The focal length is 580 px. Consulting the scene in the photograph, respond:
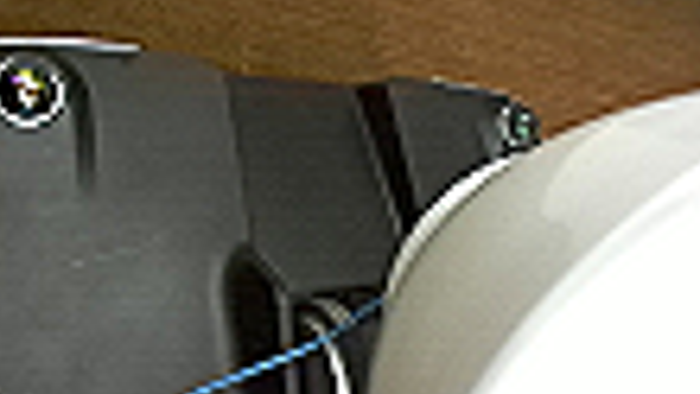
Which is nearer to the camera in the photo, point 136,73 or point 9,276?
point 9,276

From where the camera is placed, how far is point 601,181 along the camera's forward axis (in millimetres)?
142

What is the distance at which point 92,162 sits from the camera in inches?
17.63

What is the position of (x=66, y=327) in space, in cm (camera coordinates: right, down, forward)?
(-20.5, 9.5, 39.7)

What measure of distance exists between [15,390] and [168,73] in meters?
0.29

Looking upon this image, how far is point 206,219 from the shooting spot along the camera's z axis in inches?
18.80

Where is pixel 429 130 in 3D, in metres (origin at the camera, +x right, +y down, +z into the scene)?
(0.087, -0.075, 0.662)

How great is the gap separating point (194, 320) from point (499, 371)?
0.36 metres

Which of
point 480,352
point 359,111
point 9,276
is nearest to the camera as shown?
point 480,352

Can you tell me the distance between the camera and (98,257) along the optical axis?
42.4cm

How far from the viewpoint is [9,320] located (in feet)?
1.25

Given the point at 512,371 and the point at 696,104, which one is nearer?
the point at 512,371

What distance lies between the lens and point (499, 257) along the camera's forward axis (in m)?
0.14

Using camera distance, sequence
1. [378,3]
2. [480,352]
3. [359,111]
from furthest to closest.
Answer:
[378,3], [359,111], [480,352]

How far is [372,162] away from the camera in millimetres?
650

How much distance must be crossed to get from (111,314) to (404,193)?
32.7 centimetres

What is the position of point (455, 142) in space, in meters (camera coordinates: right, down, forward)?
(0.117, -0.061, 0.675)

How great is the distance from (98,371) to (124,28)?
483 millimetres

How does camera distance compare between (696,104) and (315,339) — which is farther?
(315,339)

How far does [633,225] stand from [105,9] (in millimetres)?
729

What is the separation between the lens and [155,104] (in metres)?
0.49

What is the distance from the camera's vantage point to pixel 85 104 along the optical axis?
0.46 m

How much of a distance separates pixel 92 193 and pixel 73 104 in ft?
0.26
